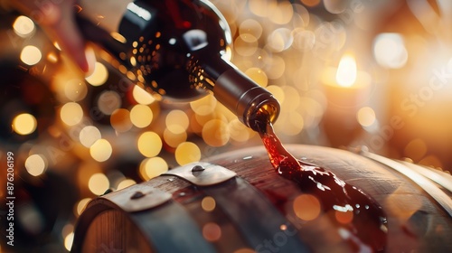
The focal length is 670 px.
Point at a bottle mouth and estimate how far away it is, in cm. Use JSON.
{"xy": [258, 107], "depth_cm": 46.7}
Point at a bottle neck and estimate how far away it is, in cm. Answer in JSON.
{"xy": [238, 91], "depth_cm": 47.6}
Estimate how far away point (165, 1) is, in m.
0.559
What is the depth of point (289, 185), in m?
0.487
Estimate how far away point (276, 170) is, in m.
0.510
